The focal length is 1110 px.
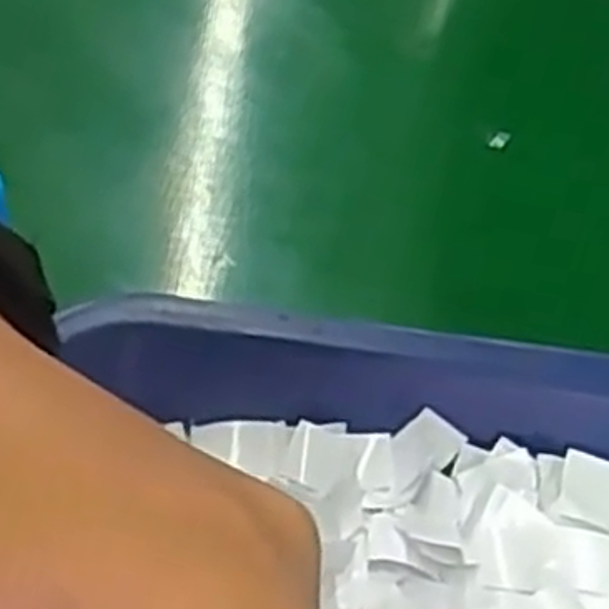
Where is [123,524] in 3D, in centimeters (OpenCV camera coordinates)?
(-2.2, 2.7, 14.0)

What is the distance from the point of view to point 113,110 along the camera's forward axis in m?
0.382

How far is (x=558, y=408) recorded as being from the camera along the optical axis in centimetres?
29.5

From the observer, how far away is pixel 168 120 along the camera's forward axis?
0.370m

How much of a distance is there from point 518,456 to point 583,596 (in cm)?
3.9

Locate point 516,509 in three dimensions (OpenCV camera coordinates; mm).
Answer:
(55, 53, 286)

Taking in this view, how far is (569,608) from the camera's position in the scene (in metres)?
0.271

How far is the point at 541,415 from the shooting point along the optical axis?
0.295 meters

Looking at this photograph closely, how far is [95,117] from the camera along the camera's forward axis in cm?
38.6

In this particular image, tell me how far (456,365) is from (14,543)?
0.170 metres

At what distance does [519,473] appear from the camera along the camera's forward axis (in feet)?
0.954

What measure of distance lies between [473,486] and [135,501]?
16.5 cm

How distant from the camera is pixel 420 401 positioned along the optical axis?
0.964ft

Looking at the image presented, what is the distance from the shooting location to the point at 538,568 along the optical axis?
27.7 cm

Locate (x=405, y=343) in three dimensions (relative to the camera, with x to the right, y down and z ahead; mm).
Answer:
(27, 10, 291)
